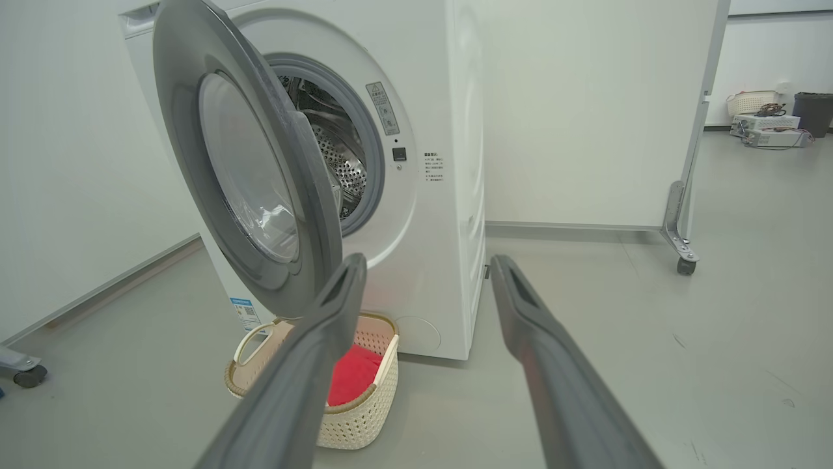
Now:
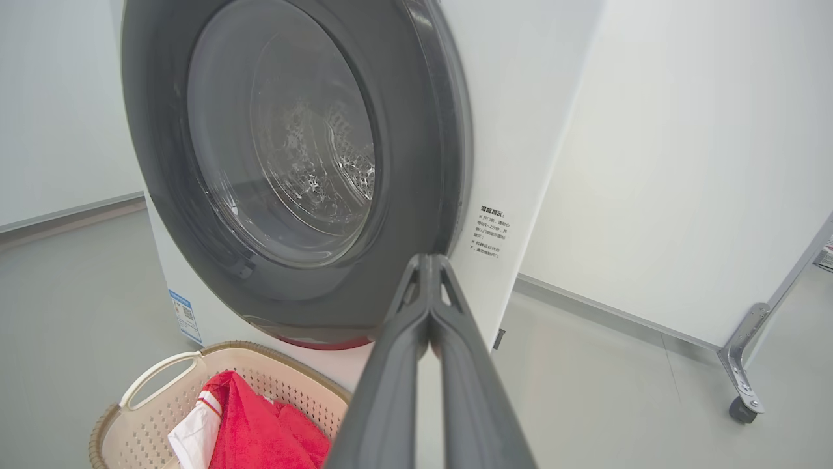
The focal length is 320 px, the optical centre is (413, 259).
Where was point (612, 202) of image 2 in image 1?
[540, 141]
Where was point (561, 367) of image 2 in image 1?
[540, 278]
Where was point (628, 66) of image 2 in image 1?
[516, 35]
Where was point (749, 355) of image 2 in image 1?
[686, 227]
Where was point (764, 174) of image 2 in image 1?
[641, 83]
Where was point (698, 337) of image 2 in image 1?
[641, 224]
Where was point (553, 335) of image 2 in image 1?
[530, 259]
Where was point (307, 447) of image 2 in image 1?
[365, 358]
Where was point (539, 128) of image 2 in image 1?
[435, 106]
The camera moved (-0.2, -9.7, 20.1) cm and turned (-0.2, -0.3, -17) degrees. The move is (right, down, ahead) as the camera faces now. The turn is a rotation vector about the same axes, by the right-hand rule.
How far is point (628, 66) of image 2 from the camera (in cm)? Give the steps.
Match in image 1: (516, 35)
Lens distortion: too large to triangulate
Depth by eye ≈ 64.7 cm
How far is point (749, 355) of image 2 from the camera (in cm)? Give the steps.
Match in image 1: (686, 227)
Lens distortion: too large to triangulate
Depth by eye ≈ 73.2 cm
